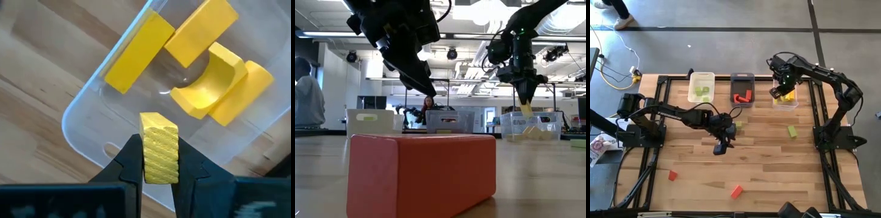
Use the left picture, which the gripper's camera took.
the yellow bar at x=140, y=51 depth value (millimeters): 174
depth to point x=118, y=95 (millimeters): 217
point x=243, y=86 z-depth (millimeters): 181
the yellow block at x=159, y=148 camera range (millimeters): 82
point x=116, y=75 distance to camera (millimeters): 180
